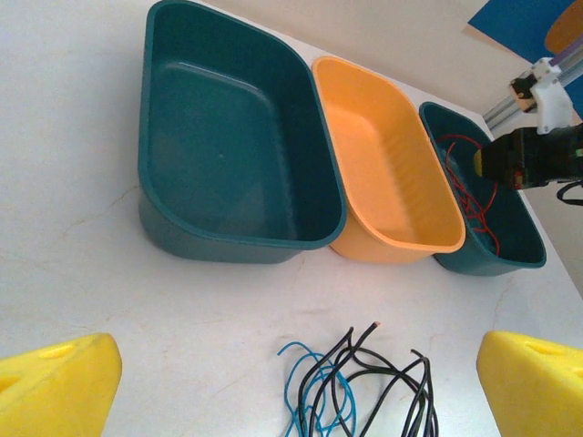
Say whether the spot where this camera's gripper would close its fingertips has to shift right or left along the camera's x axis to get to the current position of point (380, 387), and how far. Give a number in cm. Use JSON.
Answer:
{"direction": "right", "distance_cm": 7.5}

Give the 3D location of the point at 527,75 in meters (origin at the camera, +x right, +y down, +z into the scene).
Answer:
(0.257, -0.156, 0.387)

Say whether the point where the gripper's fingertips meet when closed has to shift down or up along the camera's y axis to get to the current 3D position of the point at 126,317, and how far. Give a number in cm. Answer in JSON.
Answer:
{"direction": "down", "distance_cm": 3.1}

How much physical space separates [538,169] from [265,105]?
0.307 metres

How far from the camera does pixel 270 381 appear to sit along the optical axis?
0.263m

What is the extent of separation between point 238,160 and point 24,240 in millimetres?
183

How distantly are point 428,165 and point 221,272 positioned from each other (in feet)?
0.923

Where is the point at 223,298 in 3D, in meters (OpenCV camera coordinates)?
(-0.053, 0.062, 0.276)

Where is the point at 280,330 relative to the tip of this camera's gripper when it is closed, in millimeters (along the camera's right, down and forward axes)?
(-11, 56, 193)

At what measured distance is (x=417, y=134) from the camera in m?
0.446

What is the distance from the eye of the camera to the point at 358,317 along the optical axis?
33.4cm

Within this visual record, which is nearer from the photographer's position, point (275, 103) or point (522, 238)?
point (275, 103)

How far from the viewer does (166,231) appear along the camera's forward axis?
0.231 meters

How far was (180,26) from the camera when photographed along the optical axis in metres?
0.332

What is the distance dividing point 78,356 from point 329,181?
10.11 inches

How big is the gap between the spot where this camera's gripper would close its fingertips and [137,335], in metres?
0.178

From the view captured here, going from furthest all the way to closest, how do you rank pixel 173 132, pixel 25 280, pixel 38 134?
pixel 173 132, pixel 38 134, pixel 25 280

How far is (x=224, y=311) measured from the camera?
0.888ft

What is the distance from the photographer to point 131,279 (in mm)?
248

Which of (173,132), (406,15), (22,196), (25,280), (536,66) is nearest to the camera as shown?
(25,280)

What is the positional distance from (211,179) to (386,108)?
0.275 meters

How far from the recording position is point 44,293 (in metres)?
0.218

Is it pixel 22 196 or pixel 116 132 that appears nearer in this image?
pixel 22 196

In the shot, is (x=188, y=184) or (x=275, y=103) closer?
(x=188, y=184)

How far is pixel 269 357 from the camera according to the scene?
272 mm

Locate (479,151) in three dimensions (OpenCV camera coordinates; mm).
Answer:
(233, -83, 443)

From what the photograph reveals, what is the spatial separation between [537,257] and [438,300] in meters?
0.159
